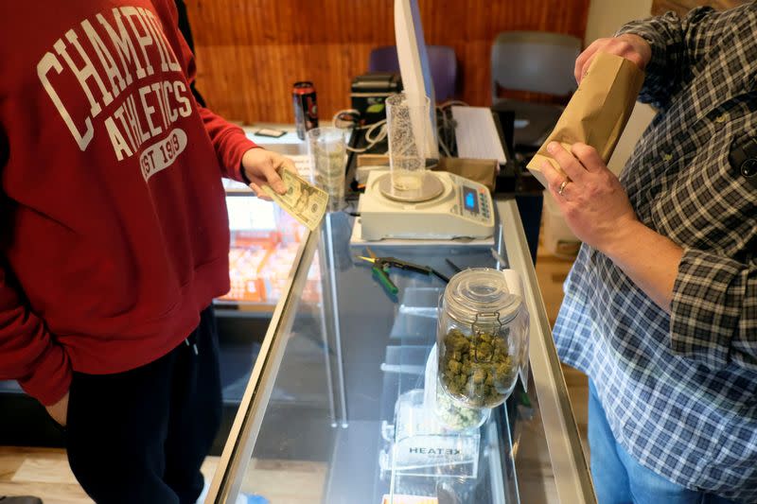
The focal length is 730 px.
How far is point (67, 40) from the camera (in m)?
0.945
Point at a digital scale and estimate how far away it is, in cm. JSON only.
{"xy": [425, 209], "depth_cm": 133.5}
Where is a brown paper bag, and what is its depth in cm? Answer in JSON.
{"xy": [595, 110], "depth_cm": 100.7}
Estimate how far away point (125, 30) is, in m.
1.027
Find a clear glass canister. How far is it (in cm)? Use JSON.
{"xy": [482, 337], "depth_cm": 96.3}
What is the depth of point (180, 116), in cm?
116.1
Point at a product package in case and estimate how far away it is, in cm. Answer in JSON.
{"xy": [428, 443], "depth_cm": 111.7}
